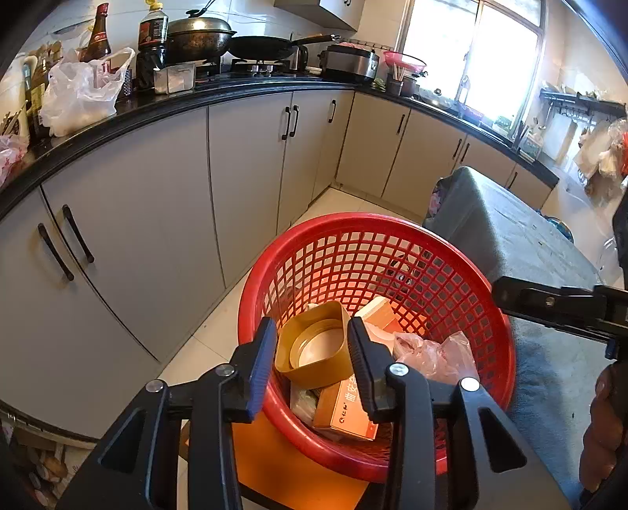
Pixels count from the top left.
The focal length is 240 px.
Looking at this photo, what's the depth of pixel (393,309)? Reply in plain English. The estimated depth of pixel (393,309) from the camera is 0.248 meters.
If you measured from the camera, how much farther would pixel (241,301) be than pixel (409,396)? Reply in plain English. In this image, pixel (241,301) is behind pixel (409,396) by roughly 0.073 meters.
Which is at less depth: pixel (353,459) or pixel (459,303)? Reply in plain English. In the comparison between pixel (353,459) and pixel (459,303), the closer to the camera is pixel (353,459).
Which lies at a shorter distance from the camera: pixel (143,281) or pixel (431,337)? Reply in plain English. Between pixel (143,281) and pixel (431,337), the one more in the foreground is pixel (431,337).
How far off is pixel (393,309) from pixel (459,303)? Reply in plain English. Measured in 3D, the distance from pixel (459,303) to pixel (393,309) is 0.074 meters.
